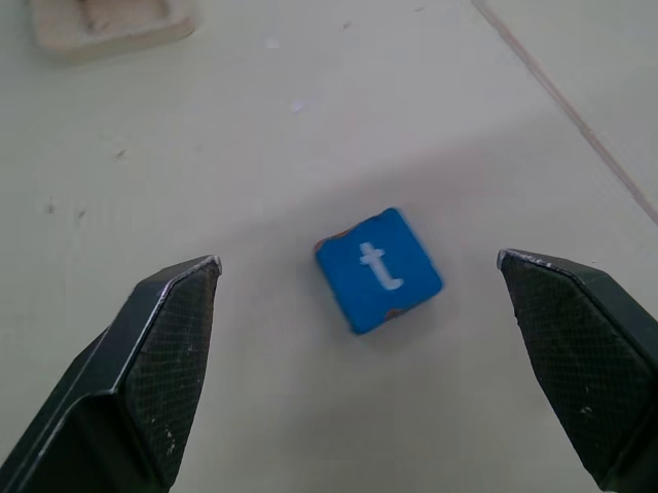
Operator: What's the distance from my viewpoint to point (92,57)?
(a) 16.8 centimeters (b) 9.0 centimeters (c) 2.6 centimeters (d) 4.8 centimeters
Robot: a
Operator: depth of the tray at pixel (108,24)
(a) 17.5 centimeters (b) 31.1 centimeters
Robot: a
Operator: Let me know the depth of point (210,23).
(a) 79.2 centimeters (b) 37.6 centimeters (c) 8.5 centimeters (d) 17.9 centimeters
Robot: d
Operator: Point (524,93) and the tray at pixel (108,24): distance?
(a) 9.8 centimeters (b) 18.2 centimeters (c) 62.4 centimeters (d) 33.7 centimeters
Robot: b
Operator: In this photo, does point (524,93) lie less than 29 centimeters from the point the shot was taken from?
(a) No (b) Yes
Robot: b
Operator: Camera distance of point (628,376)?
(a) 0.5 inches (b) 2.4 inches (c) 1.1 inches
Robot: b
